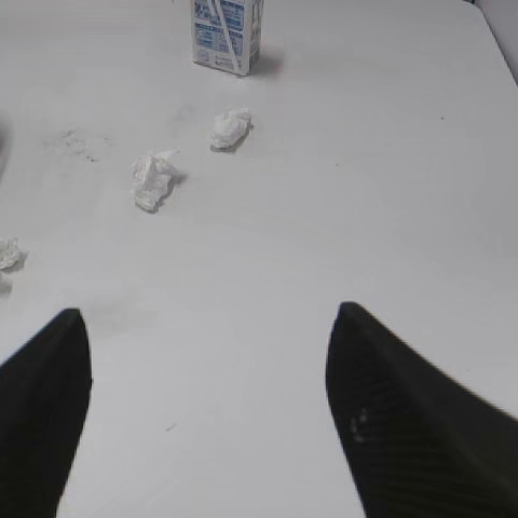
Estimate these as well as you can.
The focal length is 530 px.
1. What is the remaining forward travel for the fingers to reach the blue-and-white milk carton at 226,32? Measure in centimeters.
Roughly 42 cm ahead of the tips.
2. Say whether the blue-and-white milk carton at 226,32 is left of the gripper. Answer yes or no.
no
